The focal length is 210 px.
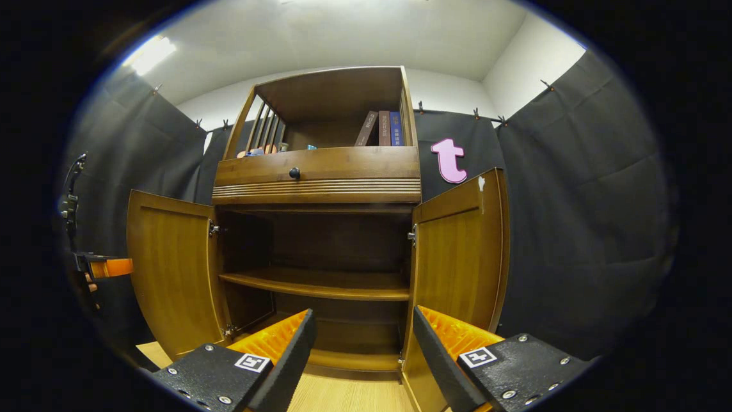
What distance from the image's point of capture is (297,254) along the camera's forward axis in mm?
824

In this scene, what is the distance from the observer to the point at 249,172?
486 mm

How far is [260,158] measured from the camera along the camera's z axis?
1.617 ft

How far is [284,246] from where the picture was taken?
32.74 inches

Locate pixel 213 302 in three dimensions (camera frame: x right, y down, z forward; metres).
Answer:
(-0.462, 0.327, 0.421)

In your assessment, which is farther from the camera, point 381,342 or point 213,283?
point 381,342

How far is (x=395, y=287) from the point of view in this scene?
1.635ft

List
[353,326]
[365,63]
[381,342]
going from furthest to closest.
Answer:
[365,63] → [353,326] → [381,342]

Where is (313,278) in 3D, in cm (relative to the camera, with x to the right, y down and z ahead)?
(-16.2, 25.5, 58.2)

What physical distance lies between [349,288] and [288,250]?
0.46m

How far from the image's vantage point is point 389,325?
0.75 meters

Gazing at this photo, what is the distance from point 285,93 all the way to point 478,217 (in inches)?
35.95

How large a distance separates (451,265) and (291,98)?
37.02 inches

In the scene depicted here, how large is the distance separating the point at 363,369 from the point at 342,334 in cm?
26.4

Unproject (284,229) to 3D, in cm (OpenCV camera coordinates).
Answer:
(-36.1, 11.5, 84.6)

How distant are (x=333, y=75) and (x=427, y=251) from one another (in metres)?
0.77

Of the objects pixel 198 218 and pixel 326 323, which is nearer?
pixel 198 218

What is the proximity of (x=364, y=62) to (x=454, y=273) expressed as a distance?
8.577ft

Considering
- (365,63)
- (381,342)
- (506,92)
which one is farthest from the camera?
(365,63)

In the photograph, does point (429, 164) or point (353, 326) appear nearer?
point (353, 326)

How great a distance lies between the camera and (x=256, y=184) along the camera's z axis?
477mm

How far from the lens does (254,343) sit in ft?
0.25

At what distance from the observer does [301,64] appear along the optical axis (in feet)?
5.95
